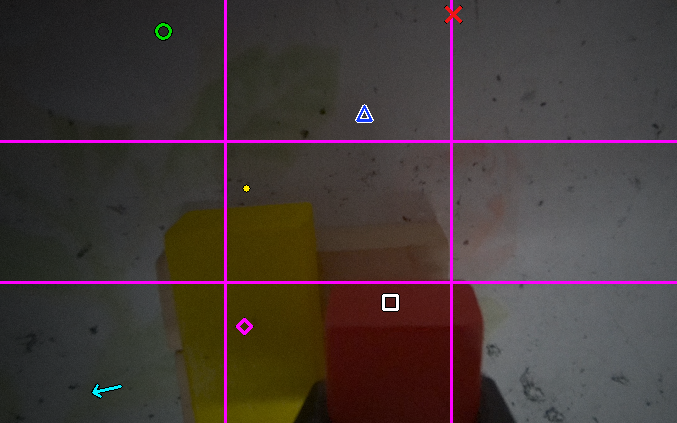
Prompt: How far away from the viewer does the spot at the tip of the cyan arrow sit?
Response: 0.144 m

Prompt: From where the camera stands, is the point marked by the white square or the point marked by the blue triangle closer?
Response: the point marked by the white square

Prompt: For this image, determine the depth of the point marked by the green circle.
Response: 0.110 m

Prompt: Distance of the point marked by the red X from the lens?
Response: 0.106 m

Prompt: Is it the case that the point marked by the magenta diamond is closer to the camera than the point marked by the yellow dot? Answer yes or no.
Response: yes

